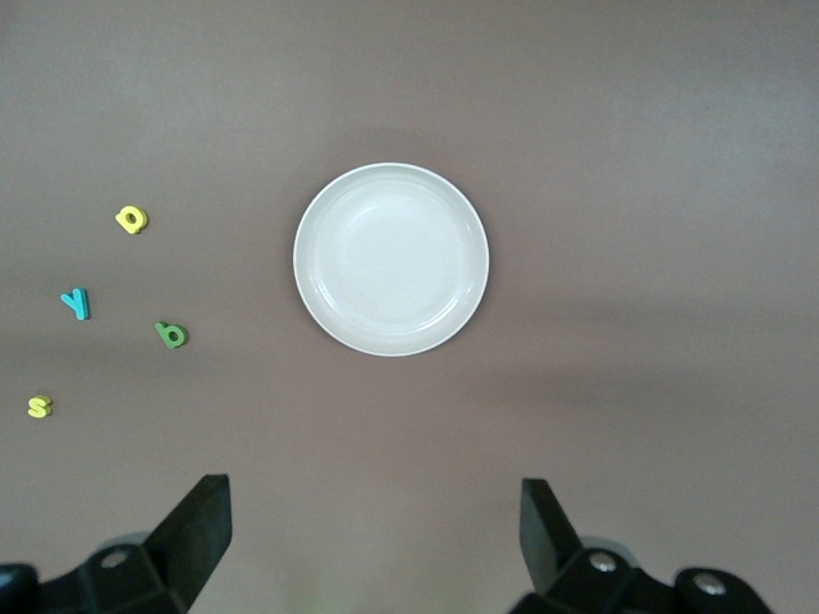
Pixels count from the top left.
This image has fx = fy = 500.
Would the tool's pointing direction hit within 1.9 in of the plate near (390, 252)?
Nope
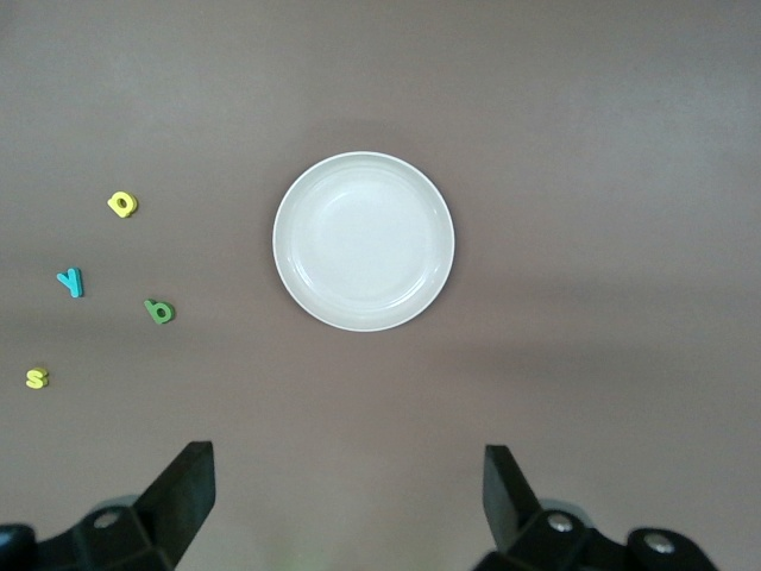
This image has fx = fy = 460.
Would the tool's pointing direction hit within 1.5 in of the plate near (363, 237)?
Nope
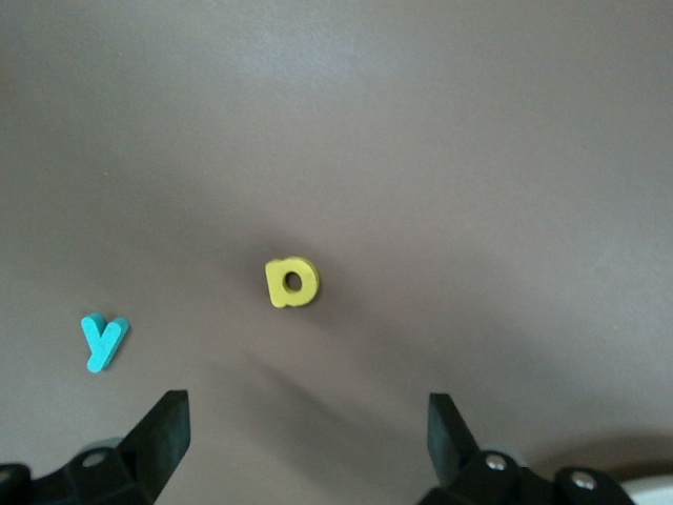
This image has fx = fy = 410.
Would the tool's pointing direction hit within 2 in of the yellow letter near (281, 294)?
Yep
